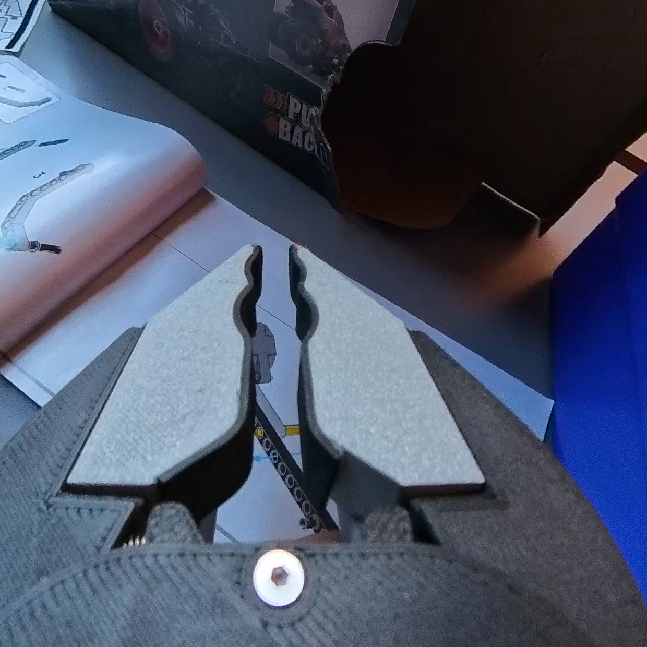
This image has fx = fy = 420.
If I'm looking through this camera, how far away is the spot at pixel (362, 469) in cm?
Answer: roughly 7.0 cm
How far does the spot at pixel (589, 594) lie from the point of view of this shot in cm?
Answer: roughly 5.9 cm
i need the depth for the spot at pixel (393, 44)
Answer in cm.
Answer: roughly 15.6 cm
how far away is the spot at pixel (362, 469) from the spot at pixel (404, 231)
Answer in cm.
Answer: roughly 18.5 cm
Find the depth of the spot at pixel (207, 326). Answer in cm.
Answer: roughly 9.4 cm
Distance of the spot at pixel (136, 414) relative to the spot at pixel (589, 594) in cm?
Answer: roughly 7.0 cm
